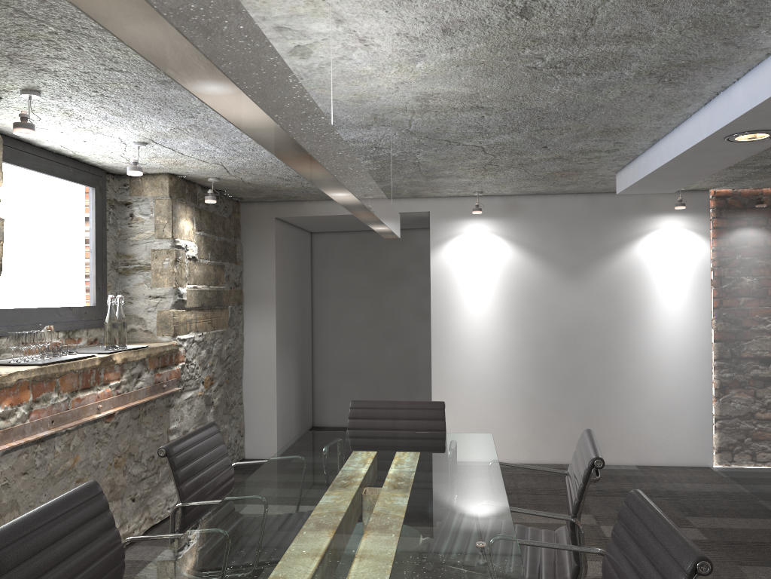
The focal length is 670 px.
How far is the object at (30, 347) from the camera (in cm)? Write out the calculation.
Edge pixels: (7, 344), (53, 344)
Actual size ≈ 20.8 cm
Size in the image = 53 - 7 = 46 px
Depth = focal length * actual size / size in the image = 670 * 20.8 / 46 = 303.0 cm
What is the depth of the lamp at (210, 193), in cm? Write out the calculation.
Edge pixels: (211, 177), (210, 204)
Actual size ≈ 17.9 cm
Size in the image = sqrt((211 - 210)^2 + (204 - 177)^2) = 27 px
Depth = focal length * actual size / size in the image = 670 * 17.9 / 27 = 444.2 cm
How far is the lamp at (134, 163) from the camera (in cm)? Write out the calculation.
Edge pixels: (139, 141), (133, 176)
Actual size ≈ 18.4 cm
Size in the image = sqrt((139 - 133)^2 + (176 - 141)^2) = 36 px
Depth = focal length * actual size / size in the image = 670 * 18.4 / 36 = 342.4 cm
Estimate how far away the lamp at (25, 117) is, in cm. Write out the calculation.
Edge pixels: (30, 88), (22, 135)
Actual size ≈ 18.1 cm
Size in the image = sqrt((30 - 22)^2 + (135 - 88)^2) = 48 px
Depth = focal length * actual size / size in the image = 670 * 18.1 / 48 = 252.6 cm
